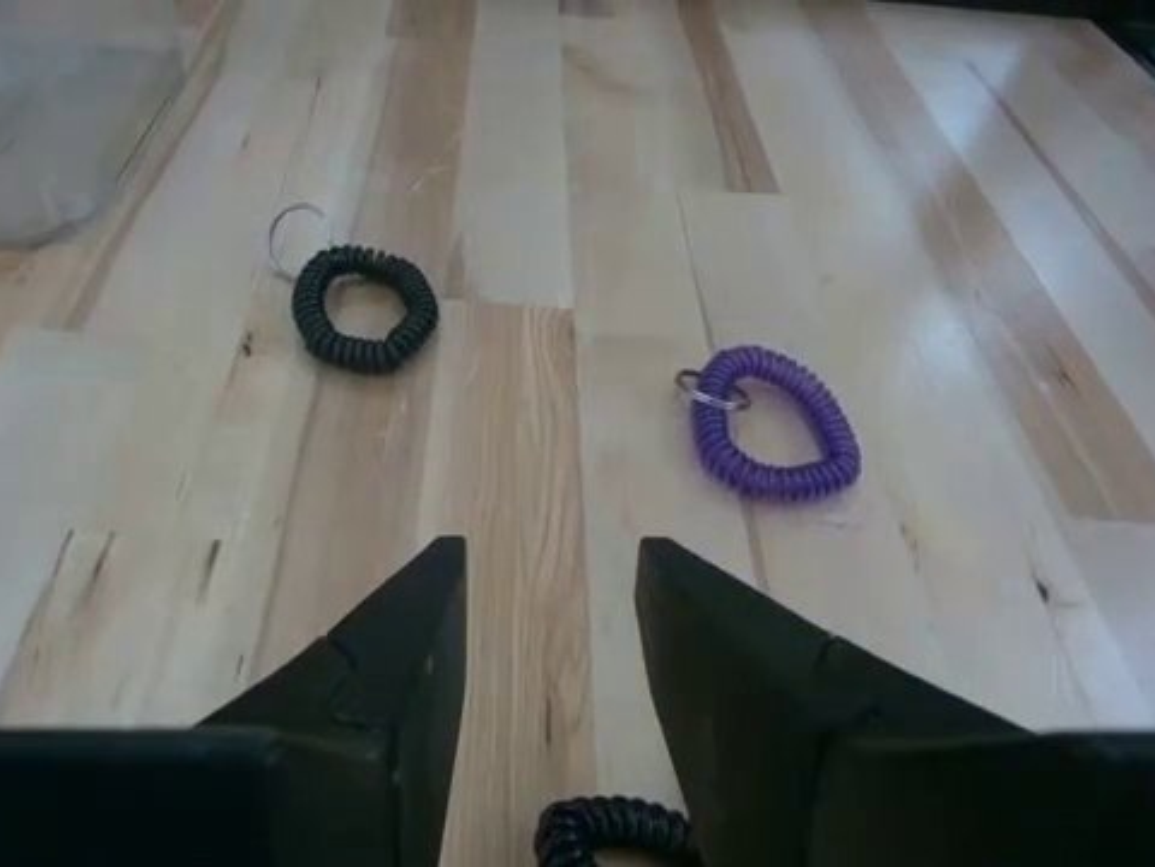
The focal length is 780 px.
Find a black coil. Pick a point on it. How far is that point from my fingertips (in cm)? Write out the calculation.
Where the fingertips would meet: at (559, 577), depth ≈ 11.0 cm
Black coil: at (354, 352), depth ≈ 23.2 cm
Forward = object depth − fingertip depth = 23.2 − 11.0 = 12.2 cm
Right of the fingertips ≈ -4.9 cm
Down from the fingertips ≈ -4.5 cm
Distance = √(forward² + right² + down²) = √(12.2² + (-4.9)² + (-4.5)²) = 13.9 cm
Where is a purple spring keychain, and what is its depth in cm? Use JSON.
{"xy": [804, 482], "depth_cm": 21.1}
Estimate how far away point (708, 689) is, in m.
0.081
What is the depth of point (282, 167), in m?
0.303
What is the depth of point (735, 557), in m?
0.202
